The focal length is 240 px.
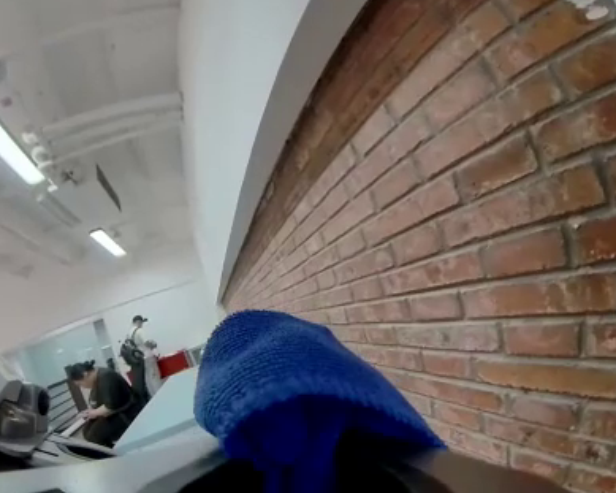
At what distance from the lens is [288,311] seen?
1111 mm

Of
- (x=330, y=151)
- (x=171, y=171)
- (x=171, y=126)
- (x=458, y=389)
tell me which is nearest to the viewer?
(x=458, y=389)

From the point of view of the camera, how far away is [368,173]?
1.652ft

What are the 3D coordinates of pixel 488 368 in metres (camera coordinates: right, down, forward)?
(0.307, 0.185, 0.311)

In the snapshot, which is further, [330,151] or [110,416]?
[110,416]

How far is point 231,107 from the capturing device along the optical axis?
74.2cm

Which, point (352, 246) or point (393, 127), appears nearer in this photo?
point (393, 127)

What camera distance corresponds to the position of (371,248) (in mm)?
540

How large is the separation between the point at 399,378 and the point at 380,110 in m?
0.586

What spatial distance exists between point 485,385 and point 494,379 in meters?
0.025

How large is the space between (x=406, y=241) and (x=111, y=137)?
2.333 metres

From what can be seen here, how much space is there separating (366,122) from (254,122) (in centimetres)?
29.0

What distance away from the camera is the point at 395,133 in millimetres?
424

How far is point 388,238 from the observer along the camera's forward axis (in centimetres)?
48.8

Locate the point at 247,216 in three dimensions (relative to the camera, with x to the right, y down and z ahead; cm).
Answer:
(-27.3, -14.3, 110.3)

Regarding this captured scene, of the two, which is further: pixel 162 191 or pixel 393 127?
pixel 162 191

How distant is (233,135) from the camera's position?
0.784 m

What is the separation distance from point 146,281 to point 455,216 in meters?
5.036

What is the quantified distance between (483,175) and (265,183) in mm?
713

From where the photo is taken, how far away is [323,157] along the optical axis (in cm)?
62.8

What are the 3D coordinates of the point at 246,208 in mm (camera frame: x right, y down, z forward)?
(-258, -165, 1016)

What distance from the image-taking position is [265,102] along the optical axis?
0.527 meters

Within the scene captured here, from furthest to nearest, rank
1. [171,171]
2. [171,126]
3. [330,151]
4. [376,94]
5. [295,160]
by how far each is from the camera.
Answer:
1. [171,171]
2. [171,126]
3. [295,160]
4. [330,151]
5. [376,94]
